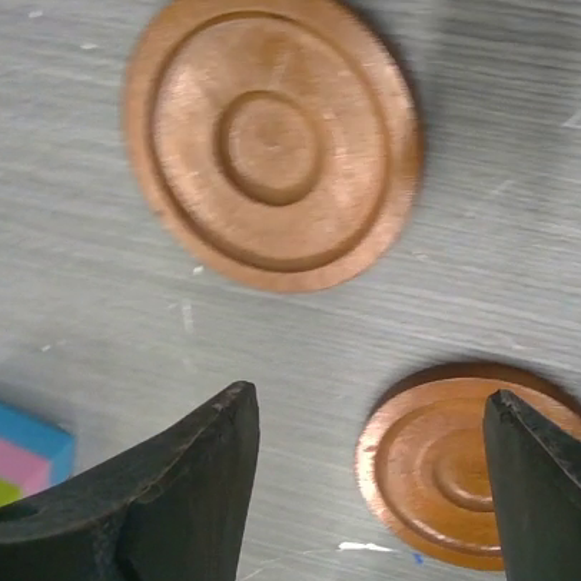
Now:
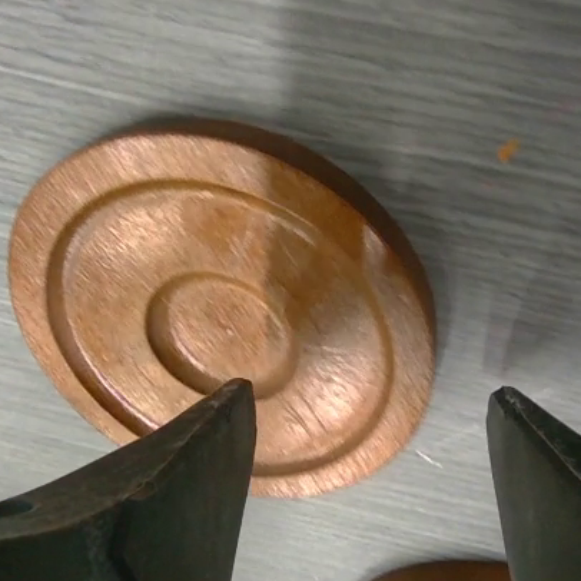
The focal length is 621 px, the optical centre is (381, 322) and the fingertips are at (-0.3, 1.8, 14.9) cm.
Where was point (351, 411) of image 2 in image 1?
[358, 208]
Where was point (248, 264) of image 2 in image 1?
[289, 82]
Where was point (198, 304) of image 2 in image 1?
[253, 124]
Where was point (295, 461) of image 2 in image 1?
[318, 259]
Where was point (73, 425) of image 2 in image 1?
[156, 256]
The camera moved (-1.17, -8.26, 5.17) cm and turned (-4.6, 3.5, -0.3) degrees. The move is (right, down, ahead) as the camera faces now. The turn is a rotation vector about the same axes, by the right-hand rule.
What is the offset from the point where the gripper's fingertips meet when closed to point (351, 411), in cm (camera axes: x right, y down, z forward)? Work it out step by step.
Same point in image 1: (358, 208)
Lens distortion: small
Corrected for the turn = (358, 208) rotated by (4.6, -3.5, 0.3) degrees = (320, 155)
Parallax in y = 155 - 411 = -256 px
Pixels from centre = 155 - 322 = -167 px
Depth = (focal length × move down - pixels from centre × move ahead) / parallax = (621 × (-8.26) - (-167) × 5.17) / (-256) = (-5129.46 - (-863.39)) / (-256) = -4266.07 / (-256) = 16.7 cm
Right of the camera = (x - centre x) × depth / focal length = (351 - 381) × 16.7 / 621 = -0.8 cm
Down from the camera = (y - centre y) × depth / focal length = (411 - 322) × 16.7 / 621 = 2.4 cm
From the fingertips = (right, down, depth) - fingertips = (-0.8, 2.4, 16.7) - (-0.3, 1.8, 14.9) = (-0.5, 0.6, 1.8) cm
Between the fingers? maybe
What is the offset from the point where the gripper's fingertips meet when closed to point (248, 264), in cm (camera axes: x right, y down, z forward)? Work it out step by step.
Same point in image 1: (289, 82)
Lens distortion: small
Corrected for the turn = (289, 82) rotated by (4.6, -3.5, 0.3) degrees = (247, 19)
Parallax in y = 19 - 264 = -245 px
Pixels from centre = 19 - 322 = -303 px
Depth = (focal length × move down - pixels from centre × move ahead) / parallax = (621 × (-8.26) - (-303) × 5.17) / (-245) = (-5129.46 - (-1566.51)) / (-245) = -3562.95 / (-245) = 14.5 cm
Right of the camera = (x - centre x) × depth / focal length = (248 - 381) × 14.5 / 621 = -3.1 cm
Down from the camera = (y - centre y) × depth / focal length = (264 - 322) × 14.5 / 621 = -1.4 cm
From the fingertips = (right, down, depth) - fingertips = (-3.1, -1.4, 14.5) - (-0.3, 1.8, 14.9) = (-2.8, -3.2, -0.4) cm
Between the fingers? no
